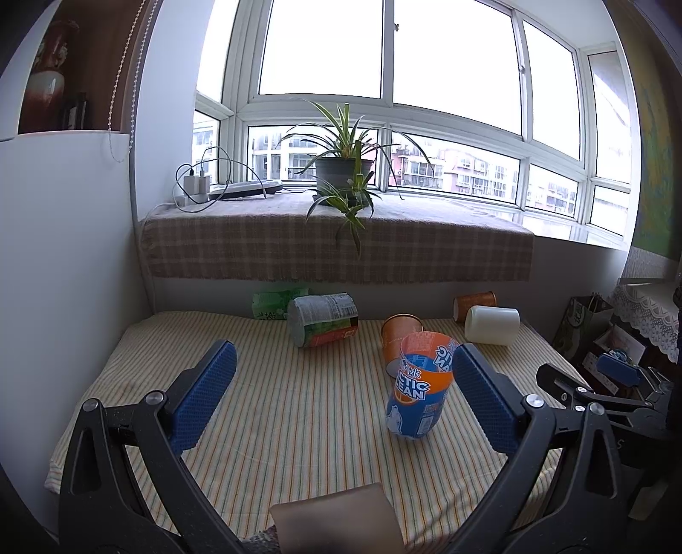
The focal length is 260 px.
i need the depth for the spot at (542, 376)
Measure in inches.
about 5.3 in

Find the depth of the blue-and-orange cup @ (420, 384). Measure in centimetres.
about 22.4 cm

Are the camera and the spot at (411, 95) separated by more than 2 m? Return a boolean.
false

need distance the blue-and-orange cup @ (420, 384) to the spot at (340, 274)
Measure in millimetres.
about 327 mm

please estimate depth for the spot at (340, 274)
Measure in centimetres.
about 52.6 cm

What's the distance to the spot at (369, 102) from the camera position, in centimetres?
about 105.2 cm

